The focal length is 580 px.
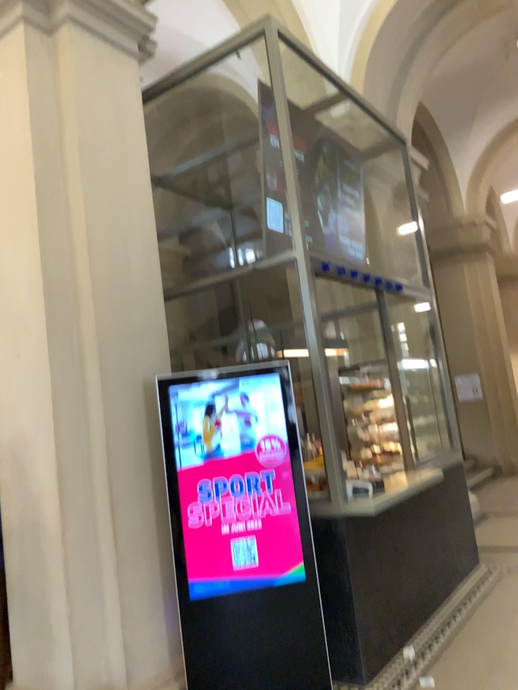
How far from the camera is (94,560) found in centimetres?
302

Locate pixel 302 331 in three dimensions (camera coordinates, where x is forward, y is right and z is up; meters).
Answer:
(3.52, 0.26, 0.07)

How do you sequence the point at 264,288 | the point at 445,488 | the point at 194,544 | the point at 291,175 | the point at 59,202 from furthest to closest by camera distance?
1. the point at 445,488
2. the point at 264,288
3. the point at 291,175
4. the point at 59,202
5. the point at 194,544

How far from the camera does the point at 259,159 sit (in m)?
4.32

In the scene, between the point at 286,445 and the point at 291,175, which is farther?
the point at 291,175

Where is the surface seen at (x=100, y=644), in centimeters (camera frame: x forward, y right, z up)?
(293, -81, -152)

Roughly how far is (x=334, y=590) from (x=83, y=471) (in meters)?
1.51

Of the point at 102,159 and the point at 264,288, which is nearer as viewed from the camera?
the point at 102,159

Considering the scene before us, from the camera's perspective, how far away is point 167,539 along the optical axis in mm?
3166

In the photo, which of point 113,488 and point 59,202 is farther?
point 59,202

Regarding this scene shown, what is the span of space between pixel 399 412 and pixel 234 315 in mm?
1464

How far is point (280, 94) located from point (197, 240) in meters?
1.23

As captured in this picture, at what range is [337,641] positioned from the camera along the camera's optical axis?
3.15 m

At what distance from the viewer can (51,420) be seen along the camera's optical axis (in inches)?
119

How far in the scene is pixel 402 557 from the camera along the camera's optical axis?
3.88m

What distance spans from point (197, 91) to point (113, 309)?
7.36 ft

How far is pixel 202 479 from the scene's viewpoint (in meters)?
3.11

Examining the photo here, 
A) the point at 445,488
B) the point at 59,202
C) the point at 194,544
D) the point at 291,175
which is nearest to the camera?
the point at 194,544

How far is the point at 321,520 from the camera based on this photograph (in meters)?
3.20

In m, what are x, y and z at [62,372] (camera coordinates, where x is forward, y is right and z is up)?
(3.10, -1.06, -0.15)

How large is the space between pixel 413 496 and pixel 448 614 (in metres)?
0.85

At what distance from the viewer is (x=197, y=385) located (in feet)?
10.5

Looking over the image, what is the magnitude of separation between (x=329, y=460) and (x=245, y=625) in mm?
1061
